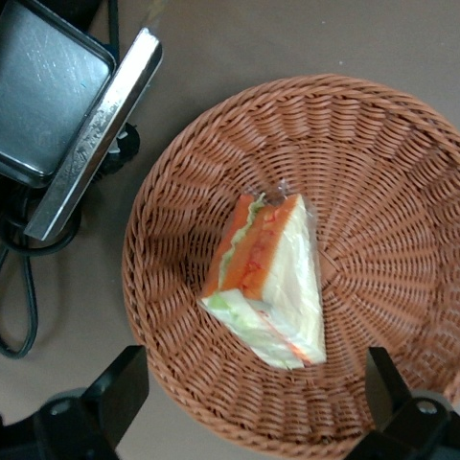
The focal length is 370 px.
[request] If a robot sorting these two by position mixed up its rule and ordered them left-to-right instead of right-to-left, which comes first, the metal bracket or the sandwich?
[reply] The metal bracket
[request] Trading the positions of the sandwich and the metal bracket, which of them, the metal bracket or the sandwich, moves to the right?
[reply] The metal bracket
